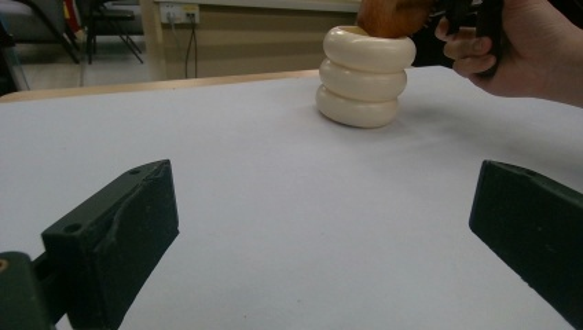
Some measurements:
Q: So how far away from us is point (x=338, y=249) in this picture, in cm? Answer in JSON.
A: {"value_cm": 19.1}
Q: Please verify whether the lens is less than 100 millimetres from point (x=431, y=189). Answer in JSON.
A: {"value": false}
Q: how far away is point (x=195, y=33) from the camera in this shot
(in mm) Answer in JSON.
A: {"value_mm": 1453}
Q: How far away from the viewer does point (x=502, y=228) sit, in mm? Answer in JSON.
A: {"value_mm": 82}
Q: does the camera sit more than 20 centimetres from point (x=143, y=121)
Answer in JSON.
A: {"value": true}
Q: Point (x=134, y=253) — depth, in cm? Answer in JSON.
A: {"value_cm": 6.9}
